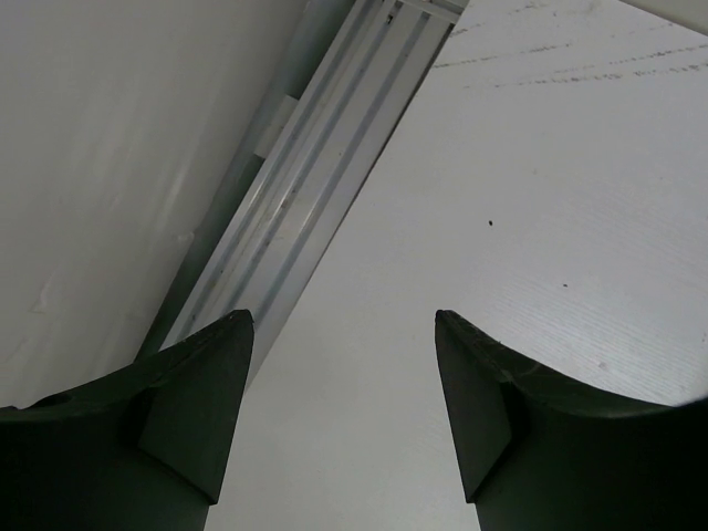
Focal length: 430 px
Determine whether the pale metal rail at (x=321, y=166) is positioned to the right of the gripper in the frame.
No.
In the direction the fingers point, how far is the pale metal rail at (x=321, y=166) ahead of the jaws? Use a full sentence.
Counting only the direction the gripper points, the pale metal rail at (x=321, y=166) is ahead of the jaw tips by 25.7 centimetres.
